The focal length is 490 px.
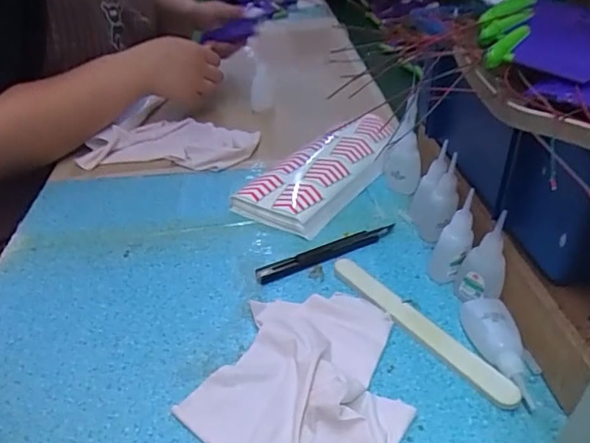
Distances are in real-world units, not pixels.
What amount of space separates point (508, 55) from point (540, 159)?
0.225 feet

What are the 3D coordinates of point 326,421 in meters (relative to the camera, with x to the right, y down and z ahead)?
(0.020, 0.127, 0.310)

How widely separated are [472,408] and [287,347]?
0.435ft

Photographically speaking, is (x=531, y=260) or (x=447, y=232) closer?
(x=531, y=260)

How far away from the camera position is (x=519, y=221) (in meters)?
0.35

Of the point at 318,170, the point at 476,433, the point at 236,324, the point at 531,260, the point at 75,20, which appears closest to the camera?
the point at 476,433

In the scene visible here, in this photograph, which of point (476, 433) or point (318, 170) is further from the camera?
point (318, 170)

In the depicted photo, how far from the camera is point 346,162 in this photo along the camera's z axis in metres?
0.53

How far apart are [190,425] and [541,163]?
0.28m

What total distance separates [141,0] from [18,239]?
0.42 meters

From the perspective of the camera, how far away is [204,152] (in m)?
0.58

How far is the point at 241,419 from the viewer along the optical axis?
0.32 m

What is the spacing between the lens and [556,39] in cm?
30.4

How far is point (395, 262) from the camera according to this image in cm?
43.9

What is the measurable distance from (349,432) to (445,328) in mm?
120

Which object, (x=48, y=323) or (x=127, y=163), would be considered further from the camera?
(x=127, y=163)

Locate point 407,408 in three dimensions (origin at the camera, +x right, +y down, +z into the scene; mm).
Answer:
(74, 123, 319)

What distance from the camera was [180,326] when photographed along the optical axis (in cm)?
38.6

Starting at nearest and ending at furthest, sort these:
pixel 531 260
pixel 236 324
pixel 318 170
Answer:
pixel 531 260
pixel 236 324
pixel 318 170

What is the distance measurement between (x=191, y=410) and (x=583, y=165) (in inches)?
11.04

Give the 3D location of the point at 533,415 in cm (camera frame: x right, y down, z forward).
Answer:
(15.6, 12.7, 31.9)

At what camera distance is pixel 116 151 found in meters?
0.60

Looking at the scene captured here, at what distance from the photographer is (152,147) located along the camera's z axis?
604 millimetres
